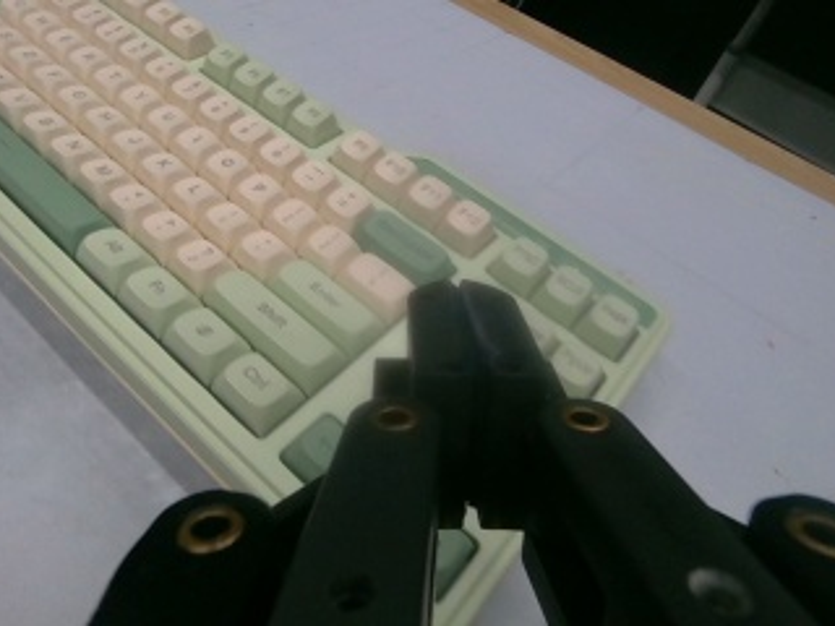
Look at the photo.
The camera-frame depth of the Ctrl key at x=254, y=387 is sixteen centimetres.
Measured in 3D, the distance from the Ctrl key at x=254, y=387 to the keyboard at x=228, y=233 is six centimetres.
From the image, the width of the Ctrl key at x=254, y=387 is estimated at two centimetres.
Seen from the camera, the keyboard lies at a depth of twenty centimetres.
